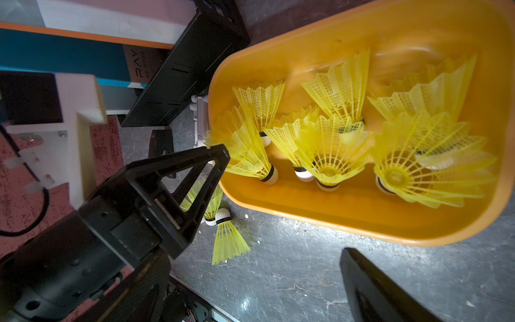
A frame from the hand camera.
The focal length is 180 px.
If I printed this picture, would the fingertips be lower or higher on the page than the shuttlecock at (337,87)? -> lower
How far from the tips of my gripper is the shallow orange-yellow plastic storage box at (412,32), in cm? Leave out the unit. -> 19.7
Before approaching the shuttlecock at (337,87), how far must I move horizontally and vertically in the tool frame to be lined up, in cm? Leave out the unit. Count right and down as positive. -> [7.1, -6.8]
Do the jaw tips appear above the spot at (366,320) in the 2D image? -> yes
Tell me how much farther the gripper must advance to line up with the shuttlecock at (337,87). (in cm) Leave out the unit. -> 10.4
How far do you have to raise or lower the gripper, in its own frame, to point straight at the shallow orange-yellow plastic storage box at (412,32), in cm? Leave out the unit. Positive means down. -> -10.7
